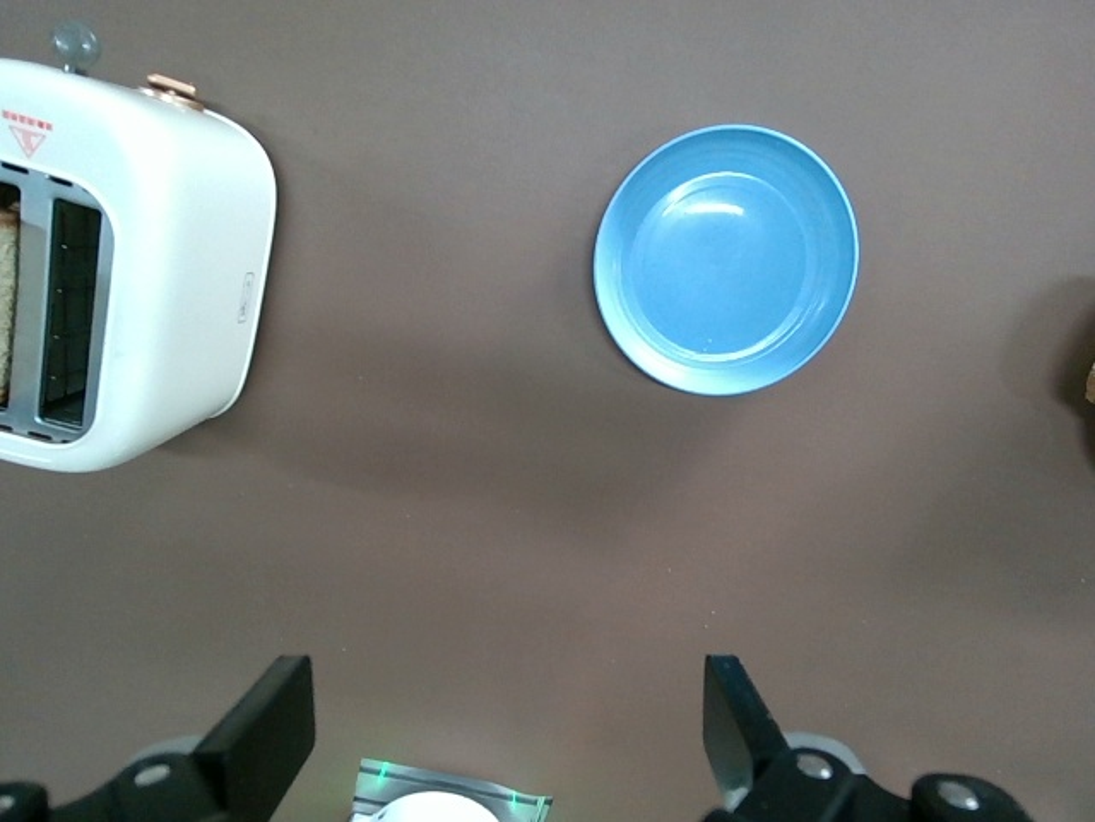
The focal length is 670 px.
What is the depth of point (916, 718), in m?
0.646
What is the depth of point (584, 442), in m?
0.562
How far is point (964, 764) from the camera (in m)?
0.661
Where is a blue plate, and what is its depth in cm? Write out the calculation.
Position in the image: (729, 257)
Opposite edges: (604, 321), (847, 200)
Size in pixels = √((847 − 604)² + (321 − 200)²) = 271 px
Actual size ≈ 19.9 cm
Distance = focal length × actual size / size in pixels = 670 × 19.9 / 271 = 49.2 cm
